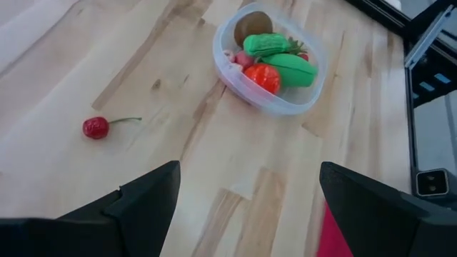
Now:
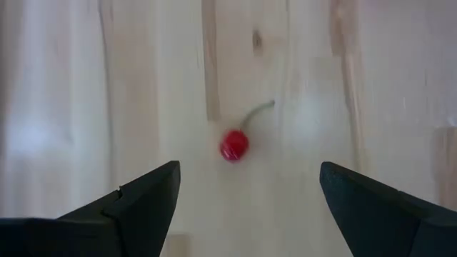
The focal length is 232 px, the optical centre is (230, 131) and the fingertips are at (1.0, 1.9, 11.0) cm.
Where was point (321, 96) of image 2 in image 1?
[173, 134]
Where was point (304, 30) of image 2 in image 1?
[186, 96]
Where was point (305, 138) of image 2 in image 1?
[148, 151]
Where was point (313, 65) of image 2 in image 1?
[179, 116]
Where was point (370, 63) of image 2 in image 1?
[209, 133]
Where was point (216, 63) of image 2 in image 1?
[123, 80]
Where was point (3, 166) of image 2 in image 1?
out of view
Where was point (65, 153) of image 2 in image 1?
out of view
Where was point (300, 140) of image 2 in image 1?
[143, 151]
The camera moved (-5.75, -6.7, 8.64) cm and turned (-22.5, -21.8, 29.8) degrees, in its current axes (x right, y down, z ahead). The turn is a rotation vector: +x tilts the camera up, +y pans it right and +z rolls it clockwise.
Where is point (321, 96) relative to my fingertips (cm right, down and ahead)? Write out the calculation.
In image 1: (173, 134)
Lens distortion: small
Corrected for the turn = (173, 134) rotated by (22.5, 21.8, -29.8) degrees = (244, 49)
Shift in x = 244 - 321 = -77 px
Pixels from centre = 244 - 230 = 14 px
Depth = (focal length × move right - pixels from centre × move ahead) / shift = (232 × (-5.75) - 14 × 8.64) / (-77) = (-1334 - 120.96) / (-77) = -1454.96 / (-77) = 18.9 cm
Right of the camera = (x - centre x) × depth / focal length = (321 - 230) × 18.9 / 232 = 7.4 cm
Down from the camera = (y - centre y) × depth / focal length = (96 - 131) × 18.9 / 232 = -2.9 cm
Offset = (right, down, depth) - fingertips = (7.4, -2.9, 18.9) - (1.0, 1.9, 11.0) = (6.4, -4.8, 7.9) cm
Between the fingers? no
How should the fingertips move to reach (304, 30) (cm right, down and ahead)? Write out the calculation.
In image 1: (186, 96)
Lens distortion: small
Corrected for the turn = (186, 96) rotated by (22.5, 21.8, -29.8) degrees = (234, 4)
Shift in x = 234 - 304 = -70 px
Pixels from centre = 234 - 230 = 4 px
Depth = (focal length × move right - pixels from centre × move ahead) / shift = (232 × (-5.75) - 4 × 8.64) / (-70) = (-1334 - 34.56) / (-70) = -1368.56 / (-70) = 19.6 cm
Right of the camera = (x - centre x) × depth / focal length = (304 - 230) × 19.6 / 232 = 6.3 cm
Down from the camera = (y - centre y) × depth / focal length = (30 - 131) × 19.6 / 232 = -8.5 cm
Offset = (right, down, depth) - fingertips = (6.3, -8.5, 19.6) - (1.0, 1.9, 11.0) = (5.3, -10.4, 8.6) cm
Between the fingers? no
